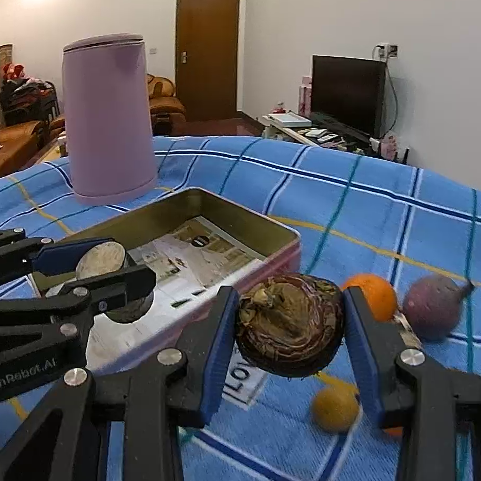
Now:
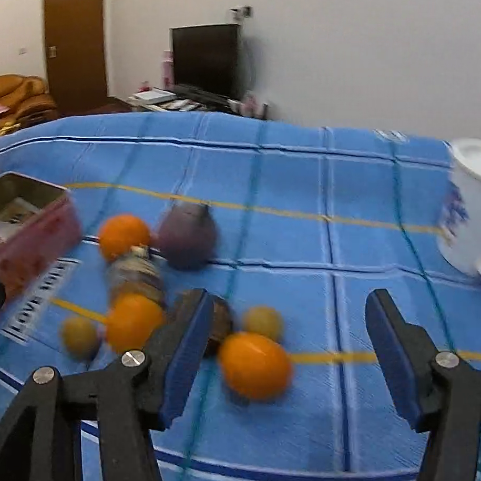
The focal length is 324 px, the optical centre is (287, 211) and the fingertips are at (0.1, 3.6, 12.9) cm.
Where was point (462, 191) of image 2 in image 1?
out of view
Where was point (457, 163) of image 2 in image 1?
out of view
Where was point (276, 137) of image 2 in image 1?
out of view
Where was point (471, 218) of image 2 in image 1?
out of view
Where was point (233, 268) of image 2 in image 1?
[468, 344]
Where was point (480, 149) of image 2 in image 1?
out of view
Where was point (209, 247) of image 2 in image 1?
[456, 323]
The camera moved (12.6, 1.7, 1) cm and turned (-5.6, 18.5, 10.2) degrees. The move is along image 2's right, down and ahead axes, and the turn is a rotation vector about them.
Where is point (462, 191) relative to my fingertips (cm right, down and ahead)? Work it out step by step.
In image 1: out of view, so can't triangulate
Depth ~ 23.0 cm
Right of the camera ~ 13.9 cm
Down from the camera ~ -1.6 cm
Offset = (right, down, depth) - fingertips = (13.9, -1.6, 23.0) - (0.1, 3.6, 12.9) = (13.8, -5.2, 10.1) cm
Would the fingertips close on that exact spot? no
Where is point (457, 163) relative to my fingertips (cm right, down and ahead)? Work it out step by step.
In image 1: out of view, so can't triangulate
Depth ~ 23.4 cm
Right of the camera ~ 13.7 cm
Down from the camera ~ -3.9 cm
Offset = (right, down, depth) - fingertips = (13.7, -3.9, 23.4) - (0.1, 3.6, 12.9) = (13.6, -7.5, 10.5) cm
Would the fingertips close on that exact spot? no
